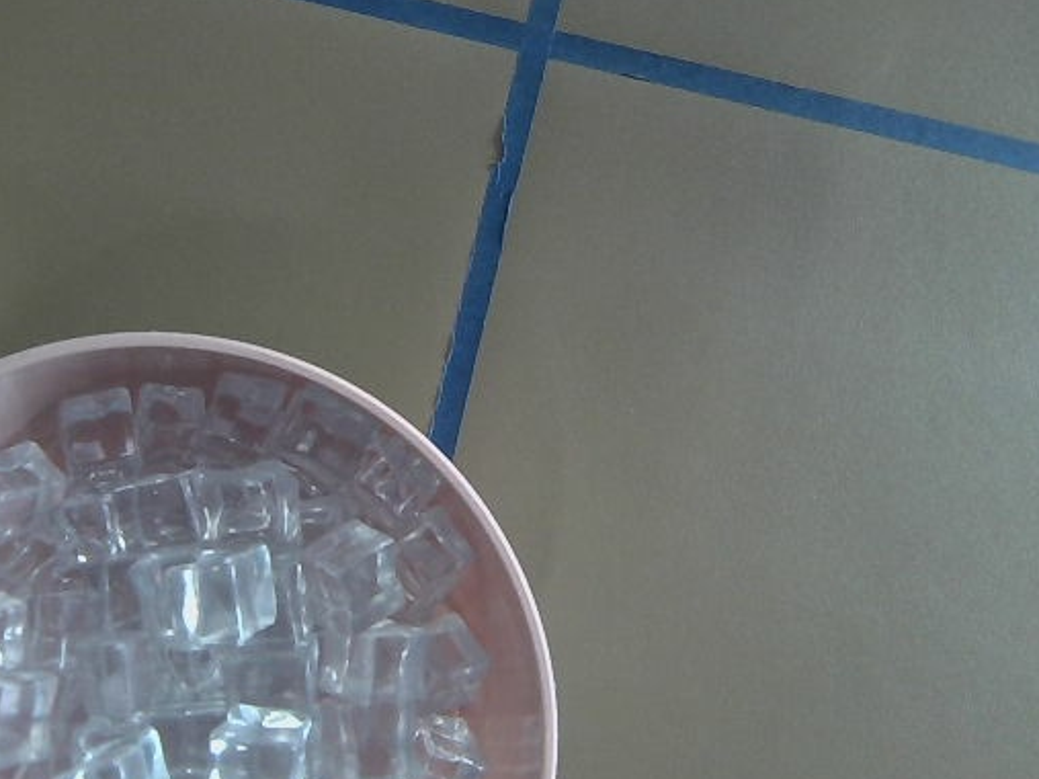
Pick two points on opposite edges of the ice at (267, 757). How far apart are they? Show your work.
Physical size ~ 2.7 cm
Edges: (211, 755), (305, 759)
Size in the image = sqrt((305 - 211)**2 + (759 - 755)**2) = 94 px
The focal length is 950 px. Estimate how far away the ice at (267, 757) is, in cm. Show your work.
Distance from the camera = focal length * physical size / size in the image = 950 * 2.7 / 94 = 27.3 cm
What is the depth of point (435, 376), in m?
0.333
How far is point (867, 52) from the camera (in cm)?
33.3
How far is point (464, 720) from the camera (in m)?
0.289
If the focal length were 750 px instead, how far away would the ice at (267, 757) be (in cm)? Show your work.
Distance from the camera = focal length * physical size / size in the image = 750 * 2.7 / 94 = 21.5 cm
